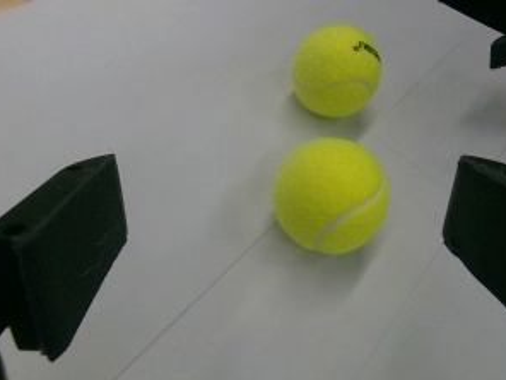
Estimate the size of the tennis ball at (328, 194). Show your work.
Actual size ≈ 6.1 cm
Endpoints: (276, 184), (387, 206)
Size in pixels = √((387 − 276)² + (206 − 184)²) = 113 px
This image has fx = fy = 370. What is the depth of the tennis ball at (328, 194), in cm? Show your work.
Distance from the camera = focal length × actual size ÷ size in pixels = 370 × 6.1 ÷ 113 = 20.0 cm
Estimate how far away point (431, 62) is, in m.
0.365
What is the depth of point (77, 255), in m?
0.076
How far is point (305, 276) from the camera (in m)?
0.225
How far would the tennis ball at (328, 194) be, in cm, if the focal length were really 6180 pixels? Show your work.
Distance from the camera = focal length × actual size ÷ size in pixels = 6180 × 6.1 ÷ 113 = 333.6 cm
